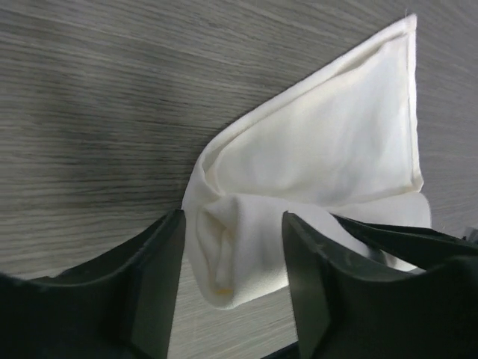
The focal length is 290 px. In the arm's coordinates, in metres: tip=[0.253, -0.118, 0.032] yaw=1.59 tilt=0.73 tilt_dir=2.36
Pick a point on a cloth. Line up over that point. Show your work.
Cloth: pixel (329, 147)
Going straight down, the gripper lands at: (233, 217)
Error right in the picture ≈ 0.093 m
Error up in the picture ≈ 0.017 m
Picture right, in the arm's axes = (cos(yaw), sin(yaw)) = (cos(1.59), sin(1.59)) = (-0.019, 1.000)
Picture up, in the arm's axes = (-sin(yaw), cos(yaw)) = (-1.000, -0.019)
Move = error right × picture right + error up × picture up = 0.093 × (-0.019, 1.000) + 0.017 × (-1.000, -0.019) = (-0.019, 0.093) m
Target = tip + move = (0.253, -0.118) + (-0.019, 0.093) = (0.234, -0.025) m
Length of the move = √((-0.019)² + 0.093²) = 0.095 m
Lined up before the move (within 0.02 m)? 0.095 ≥ 0.02, so no
